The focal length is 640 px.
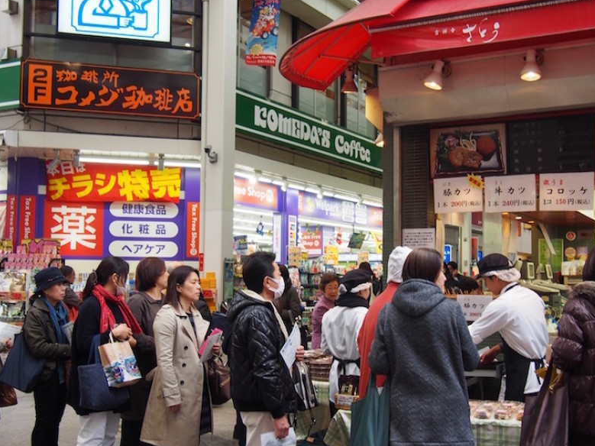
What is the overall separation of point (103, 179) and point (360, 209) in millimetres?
8003

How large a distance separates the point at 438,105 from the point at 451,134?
1.54 ft

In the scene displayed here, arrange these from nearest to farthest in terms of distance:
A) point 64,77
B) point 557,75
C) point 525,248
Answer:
point 557,75 → point 525,248 → point 64,77

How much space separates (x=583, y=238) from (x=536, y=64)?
3580mm

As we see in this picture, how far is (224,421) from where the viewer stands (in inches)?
320

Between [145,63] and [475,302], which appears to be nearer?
[475,302]

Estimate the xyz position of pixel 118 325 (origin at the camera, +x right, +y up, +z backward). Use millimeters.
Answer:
(-1432, -827, -5220)

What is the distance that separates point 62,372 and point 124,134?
26.2ft

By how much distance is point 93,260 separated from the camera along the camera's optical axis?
13.1 m

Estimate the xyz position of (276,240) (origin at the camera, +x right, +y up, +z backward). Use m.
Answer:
(-0.48, -0.43, -15.21)

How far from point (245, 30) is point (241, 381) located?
11987 mm

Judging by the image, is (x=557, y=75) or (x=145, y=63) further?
(x=145, y=63)

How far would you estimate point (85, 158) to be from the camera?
13.2m

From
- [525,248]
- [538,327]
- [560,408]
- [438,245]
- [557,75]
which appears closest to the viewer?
[560,408]

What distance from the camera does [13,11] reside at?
13037 millimetres

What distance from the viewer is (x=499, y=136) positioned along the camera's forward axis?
6.67m

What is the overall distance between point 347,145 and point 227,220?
566 centimetres

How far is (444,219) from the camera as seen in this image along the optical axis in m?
7.21

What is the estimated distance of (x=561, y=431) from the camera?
138 inches

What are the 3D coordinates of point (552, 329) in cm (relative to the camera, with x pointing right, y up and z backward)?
(255, -107, -631)

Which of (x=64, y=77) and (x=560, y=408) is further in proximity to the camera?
(x=64, y=77)

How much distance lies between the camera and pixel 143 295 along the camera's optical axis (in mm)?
5892

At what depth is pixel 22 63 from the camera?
1240 cm
